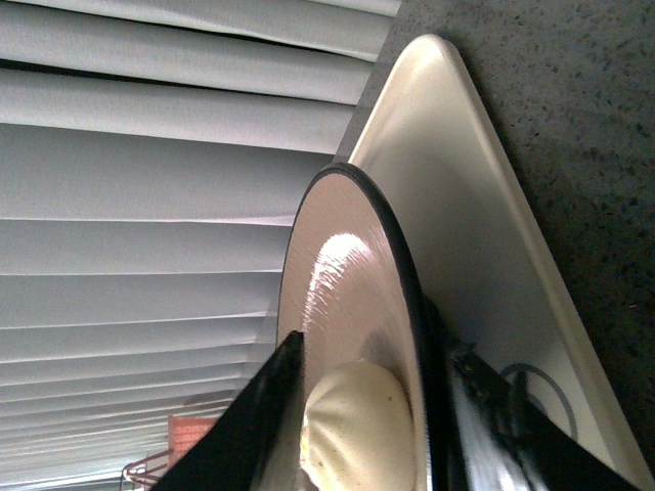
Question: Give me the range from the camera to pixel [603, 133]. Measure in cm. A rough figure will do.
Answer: 11

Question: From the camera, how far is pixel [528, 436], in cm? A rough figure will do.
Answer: 7

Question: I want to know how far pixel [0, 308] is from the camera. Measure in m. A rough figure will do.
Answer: 0.53

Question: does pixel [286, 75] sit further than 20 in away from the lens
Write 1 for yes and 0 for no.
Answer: 0

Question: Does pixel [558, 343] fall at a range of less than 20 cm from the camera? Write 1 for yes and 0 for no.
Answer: 1

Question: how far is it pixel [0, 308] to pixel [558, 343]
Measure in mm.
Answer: 654

